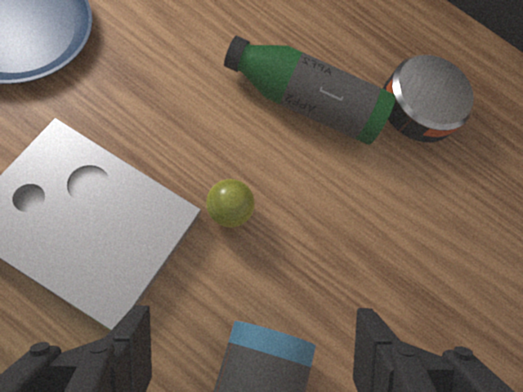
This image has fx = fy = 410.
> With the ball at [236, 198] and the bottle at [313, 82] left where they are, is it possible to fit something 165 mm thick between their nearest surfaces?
no
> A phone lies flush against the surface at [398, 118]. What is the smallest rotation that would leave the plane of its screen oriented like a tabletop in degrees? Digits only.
90
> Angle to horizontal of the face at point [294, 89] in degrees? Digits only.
53
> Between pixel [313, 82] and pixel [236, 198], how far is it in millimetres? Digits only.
125
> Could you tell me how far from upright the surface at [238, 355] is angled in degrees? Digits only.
40
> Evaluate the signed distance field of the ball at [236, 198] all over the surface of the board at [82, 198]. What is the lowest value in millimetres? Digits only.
5
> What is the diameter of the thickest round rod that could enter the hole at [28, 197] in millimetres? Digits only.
23
